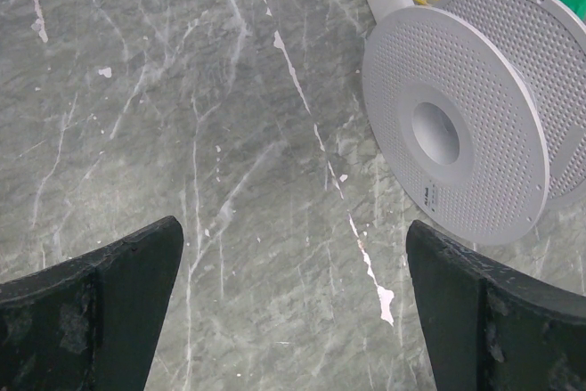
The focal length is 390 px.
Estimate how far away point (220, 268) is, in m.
0.36
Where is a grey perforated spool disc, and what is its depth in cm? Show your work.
Position in the image: (452, 115)
Edges: (391, 13), (522, 235)
Apparent span = sqrt((522 - 391)**2 + (235 - 13)**2) = 258 px
Actual span ~ 18.5 cm
Depth = focal length * actual span / apparent span = 390 * 18.5 / 258 = 28.0 cm
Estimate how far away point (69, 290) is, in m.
0.08
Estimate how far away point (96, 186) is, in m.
0.36
